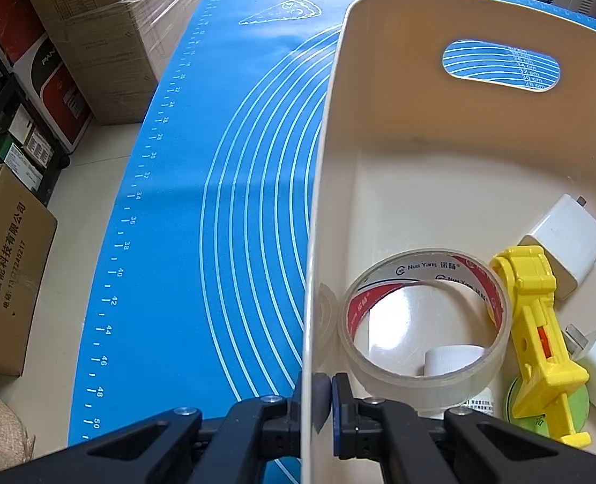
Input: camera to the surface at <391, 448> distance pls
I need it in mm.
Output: Roughly 71 millimeters.
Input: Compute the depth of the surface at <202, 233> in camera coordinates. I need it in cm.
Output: Depth: 25.6 centimeters.
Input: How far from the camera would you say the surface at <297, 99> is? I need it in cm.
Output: Close to 31.2 centimeters.
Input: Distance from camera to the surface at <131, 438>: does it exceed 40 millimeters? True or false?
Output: True
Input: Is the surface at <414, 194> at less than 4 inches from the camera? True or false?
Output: False
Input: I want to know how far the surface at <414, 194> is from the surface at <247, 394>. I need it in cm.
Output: About 16.3 centimeters, straight-line.
